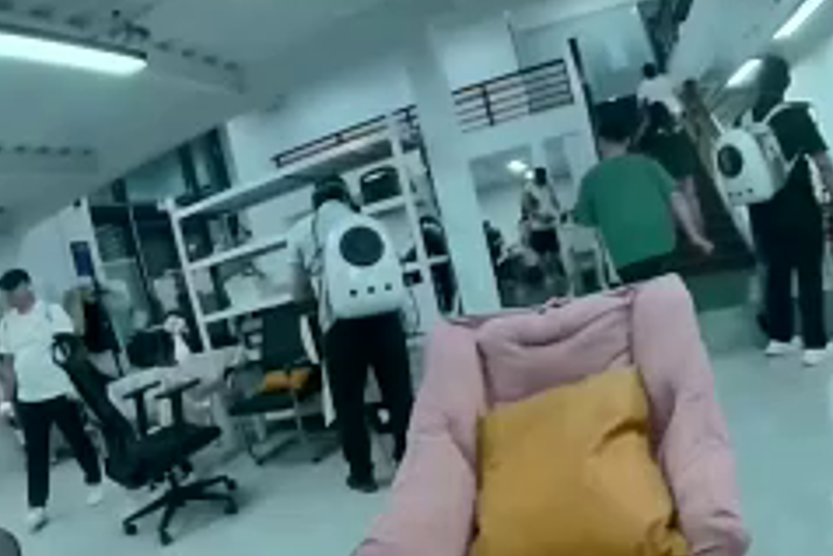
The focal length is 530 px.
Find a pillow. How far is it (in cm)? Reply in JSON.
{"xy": [579, 512], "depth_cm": 81.3}
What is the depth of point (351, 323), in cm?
225.0
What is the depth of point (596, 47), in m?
5.171
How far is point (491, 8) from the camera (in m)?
3.212
